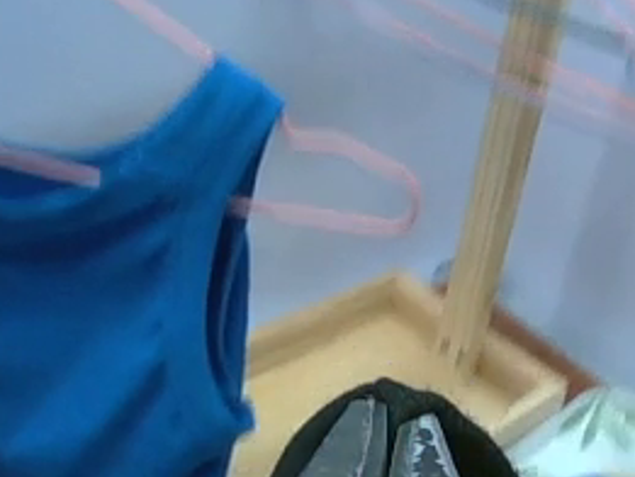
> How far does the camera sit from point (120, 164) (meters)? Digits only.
0.496
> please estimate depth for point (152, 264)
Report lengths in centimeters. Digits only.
51.7
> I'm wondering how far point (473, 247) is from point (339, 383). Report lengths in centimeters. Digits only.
18.5
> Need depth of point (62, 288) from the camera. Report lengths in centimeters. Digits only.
54.1
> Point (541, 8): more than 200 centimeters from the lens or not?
Nope.
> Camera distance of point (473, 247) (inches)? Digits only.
34.3
